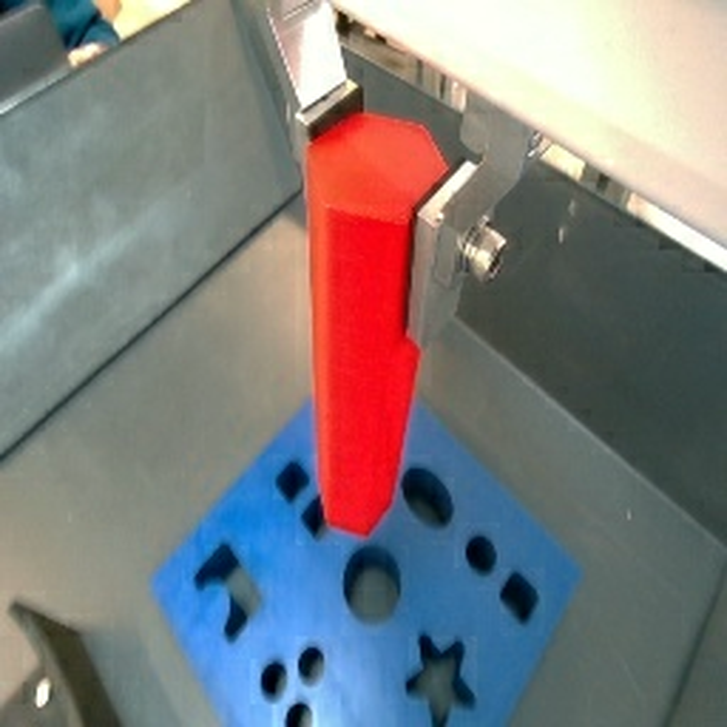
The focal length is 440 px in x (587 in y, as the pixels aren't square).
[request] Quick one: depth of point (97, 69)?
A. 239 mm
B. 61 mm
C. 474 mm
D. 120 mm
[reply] C
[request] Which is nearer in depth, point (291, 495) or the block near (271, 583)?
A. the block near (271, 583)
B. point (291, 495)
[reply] A
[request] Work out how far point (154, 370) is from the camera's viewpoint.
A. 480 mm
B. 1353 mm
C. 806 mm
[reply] A
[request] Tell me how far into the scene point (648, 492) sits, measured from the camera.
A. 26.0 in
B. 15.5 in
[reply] B
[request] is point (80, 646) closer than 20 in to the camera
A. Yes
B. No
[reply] A
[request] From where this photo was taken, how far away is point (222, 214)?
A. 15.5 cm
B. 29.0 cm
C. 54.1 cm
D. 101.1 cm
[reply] C
